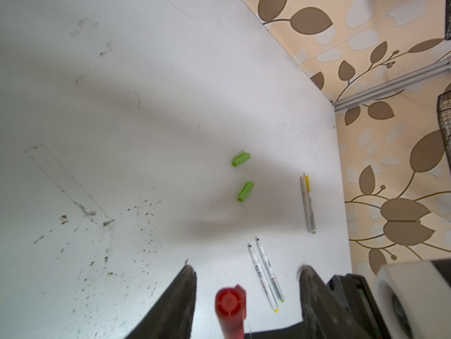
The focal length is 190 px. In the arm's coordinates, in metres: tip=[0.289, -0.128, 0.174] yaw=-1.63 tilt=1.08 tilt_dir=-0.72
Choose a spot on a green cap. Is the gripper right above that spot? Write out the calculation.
Green cap: pixel (249, 185)
Where the gripper would land: (134, 254)
Gap right in the picture ≈ 0.165 m
Gap up in the picture ≈ 0.092 m
Picture right, in the arm's axes = (cos(yaw), sin(yaw)) = (cos(-1.63), sin(-1.63)) = (-0.059, -0.998)
Picture up, in the arm's axes = (-sin(yaw), cos(yaw)) = (0.998, -0.059)
Move = gap right * picture right + gap up * picture up = 0.165 * (-0.059, -0.998) + 0.092 * (0.998, -0.059) = (0.082, -0.170) m
Target = tip + move = (0.289, -0.128) + (0.082, -0.170) = (0.371, -0.298) m
Length of the move = sqrt(0.082^2 + (-0.170)^2) = 0.189 m
Lined up (within 0.02 m)? 0.189 >= 0.02, so no
